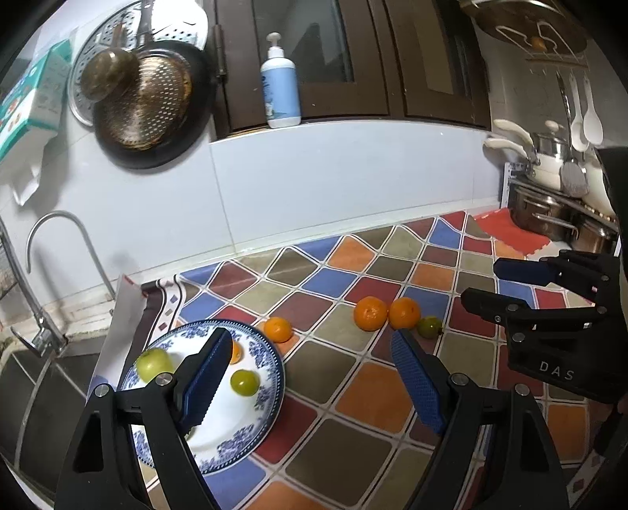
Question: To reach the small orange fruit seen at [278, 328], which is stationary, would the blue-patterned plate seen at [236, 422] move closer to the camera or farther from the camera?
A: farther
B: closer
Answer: A

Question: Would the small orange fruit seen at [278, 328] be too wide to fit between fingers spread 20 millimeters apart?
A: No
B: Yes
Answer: B

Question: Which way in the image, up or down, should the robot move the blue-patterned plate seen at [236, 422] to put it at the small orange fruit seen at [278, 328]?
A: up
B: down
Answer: A

